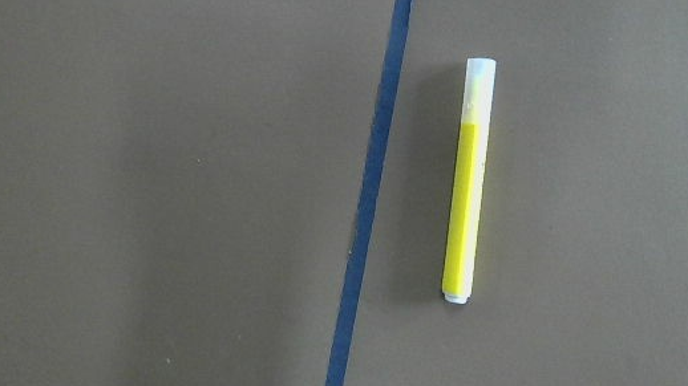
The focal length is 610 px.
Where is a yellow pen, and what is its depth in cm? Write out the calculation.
Location: (461, 251)
Edge pixels: (455, 303), (481, 59)
Apparent size = √((481 - 455)² + (303 - 59)²) = 245 px
Physical size ≈ 13.2 cm
Depth = focal length · physical size / apparent size = 610 · 13.2 / 245 = 32.9 cm
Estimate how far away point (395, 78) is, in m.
0.342
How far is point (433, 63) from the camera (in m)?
0.341
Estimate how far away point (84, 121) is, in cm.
34.5
